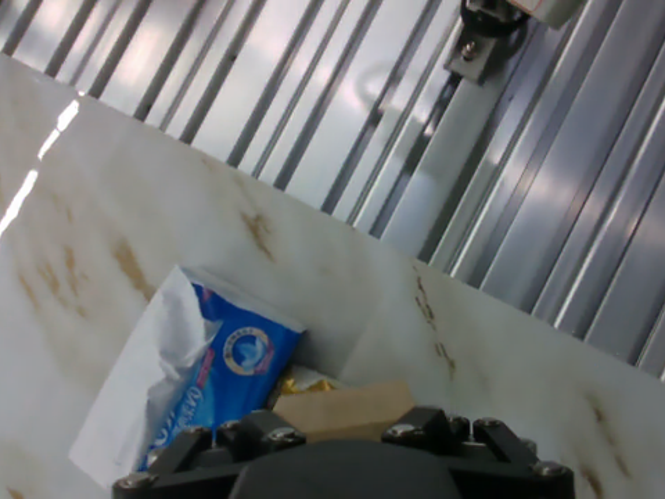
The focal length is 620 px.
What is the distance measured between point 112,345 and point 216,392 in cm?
10.7

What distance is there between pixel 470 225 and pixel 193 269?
19.9 centimetres

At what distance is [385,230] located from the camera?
450 millimetres

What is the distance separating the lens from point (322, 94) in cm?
46.5

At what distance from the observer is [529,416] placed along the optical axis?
1.395 feet

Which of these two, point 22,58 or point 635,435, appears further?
point 22,58

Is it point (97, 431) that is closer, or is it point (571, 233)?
point (97, 431)

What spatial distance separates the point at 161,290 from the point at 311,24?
225 mm

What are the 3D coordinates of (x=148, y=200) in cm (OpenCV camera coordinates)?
(-13.5, -3.6, 46.5)

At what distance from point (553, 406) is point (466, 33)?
267mm

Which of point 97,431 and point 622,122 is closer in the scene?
point 97,431

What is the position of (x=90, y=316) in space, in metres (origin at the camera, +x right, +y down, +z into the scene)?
(-0.174, 0.048, 0.460)

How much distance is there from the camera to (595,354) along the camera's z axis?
1.396 ft

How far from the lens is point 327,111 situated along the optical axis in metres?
0.463

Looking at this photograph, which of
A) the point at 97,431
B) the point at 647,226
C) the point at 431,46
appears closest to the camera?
the point at 97,431

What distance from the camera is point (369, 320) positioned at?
17.38 inches

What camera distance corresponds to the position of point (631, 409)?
0.420 meters

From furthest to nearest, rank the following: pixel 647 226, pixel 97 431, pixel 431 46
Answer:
pixel 431 46 → pixel 647 226 → pixel 97 431

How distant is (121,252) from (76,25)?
0.180 m

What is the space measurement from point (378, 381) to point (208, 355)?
0.396 feet

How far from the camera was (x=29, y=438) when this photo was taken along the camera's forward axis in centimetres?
45.5

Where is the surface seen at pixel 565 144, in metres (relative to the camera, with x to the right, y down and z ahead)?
(0.168, -0.075, 0.444)

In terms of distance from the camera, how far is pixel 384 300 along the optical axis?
1.451ft
